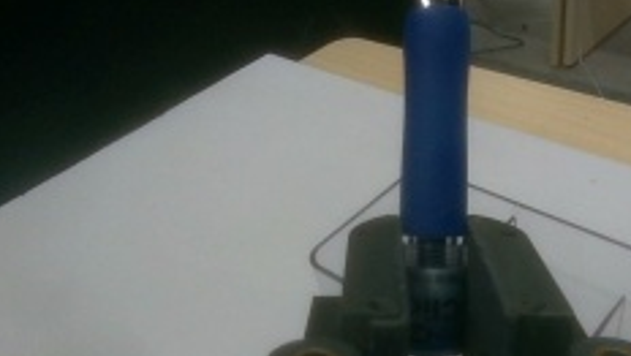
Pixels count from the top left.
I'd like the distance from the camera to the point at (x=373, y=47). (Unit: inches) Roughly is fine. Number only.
23
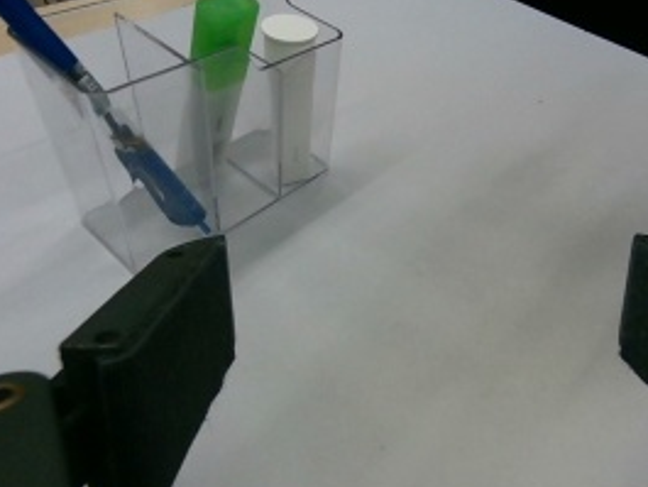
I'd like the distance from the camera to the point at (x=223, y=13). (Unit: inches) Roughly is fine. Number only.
8
